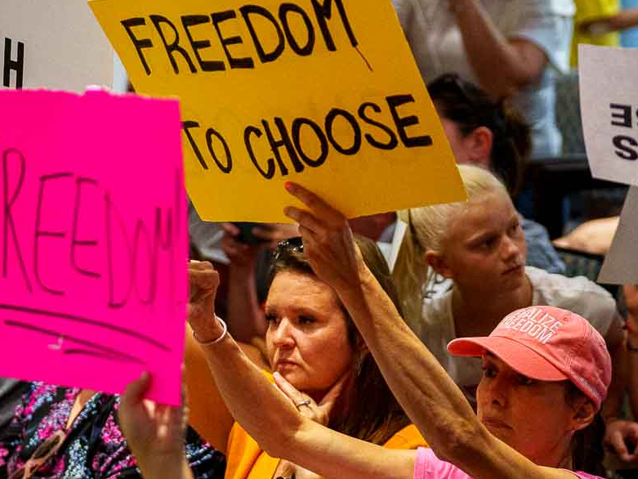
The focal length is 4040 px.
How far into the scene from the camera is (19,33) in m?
7.50

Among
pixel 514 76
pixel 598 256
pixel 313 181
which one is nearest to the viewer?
pixel 313 181

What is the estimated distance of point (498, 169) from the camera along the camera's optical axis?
418 inches

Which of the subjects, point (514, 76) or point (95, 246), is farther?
point (514, 76)

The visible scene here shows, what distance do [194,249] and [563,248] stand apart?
1.61m

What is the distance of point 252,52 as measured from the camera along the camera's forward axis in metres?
6.28

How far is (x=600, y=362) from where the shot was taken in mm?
6788

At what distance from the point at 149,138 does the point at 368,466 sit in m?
1.96

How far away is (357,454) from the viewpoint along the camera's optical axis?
6.98 m

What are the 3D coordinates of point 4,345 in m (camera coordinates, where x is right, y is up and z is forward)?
(-0.42, -0.14, 5.43)

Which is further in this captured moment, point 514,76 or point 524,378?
point 514,76

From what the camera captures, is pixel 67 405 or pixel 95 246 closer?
pixel 95 246

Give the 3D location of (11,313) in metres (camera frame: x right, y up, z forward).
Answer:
(-0.42, -0.10, 5.45)

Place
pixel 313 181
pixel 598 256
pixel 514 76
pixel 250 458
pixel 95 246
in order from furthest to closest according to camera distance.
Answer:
pixel 514 76 → pixel 598 256 → pixel 250 458 → pixel 313 181 → pixel 95 246

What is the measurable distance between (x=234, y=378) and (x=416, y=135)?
0.93 metres

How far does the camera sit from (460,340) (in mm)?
6820

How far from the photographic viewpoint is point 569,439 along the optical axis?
6.92m

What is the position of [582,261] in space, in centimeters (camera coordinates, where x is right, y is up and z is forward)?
(66, -5, 1017)

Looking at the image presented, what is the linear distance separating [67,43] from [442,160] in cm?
158

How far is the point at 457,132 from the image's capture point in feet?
34.5

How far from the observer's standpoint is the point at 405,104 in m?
6.02

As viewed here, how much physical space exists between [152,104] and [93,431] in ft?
10.9

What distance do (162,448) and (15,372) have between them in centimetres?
57
